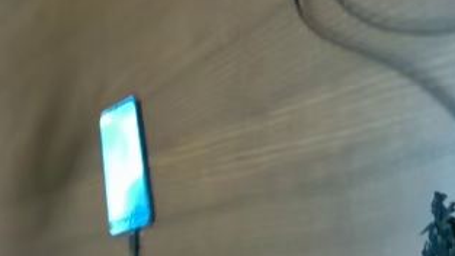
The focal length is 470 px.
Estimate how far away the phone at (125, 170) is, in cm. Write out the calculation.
True size: about 16.3 cm
Edge pixels: (118, 103), (132, 231)
Size in the image = sqrt((132 - 118)^2 + (231 - 103)^2) = 129 px
Distance = focal length * true size / size in the image = 470 * 16.3 / 129 = 59.4 cm
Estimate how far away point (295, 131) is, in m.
0.46
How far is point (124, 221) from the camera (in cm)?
57.7
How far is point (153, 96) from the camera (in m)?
0.60
